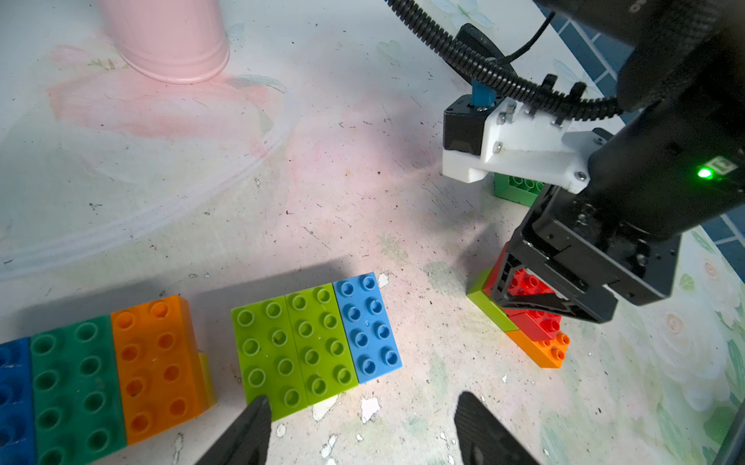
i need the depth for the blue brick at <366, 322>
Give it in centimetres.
~17.5 cm
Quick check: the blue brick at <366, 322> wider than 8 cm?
No
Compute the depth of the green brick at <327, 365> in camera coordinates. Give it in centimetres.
~16.1 cm
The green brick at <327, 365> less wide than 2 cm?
No
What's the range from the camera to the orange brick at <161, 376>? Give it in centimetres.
~13.7 cm
